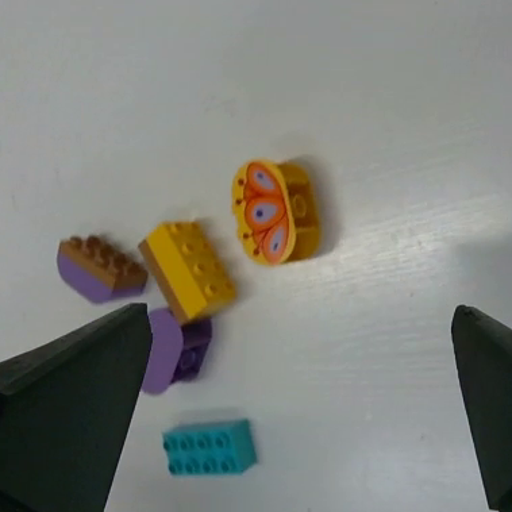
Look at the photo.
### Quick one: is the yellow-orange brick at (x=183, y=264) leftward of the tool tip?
Yes.

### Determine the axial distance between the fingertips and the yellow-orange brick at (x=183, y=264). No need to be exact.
13 centimetres.

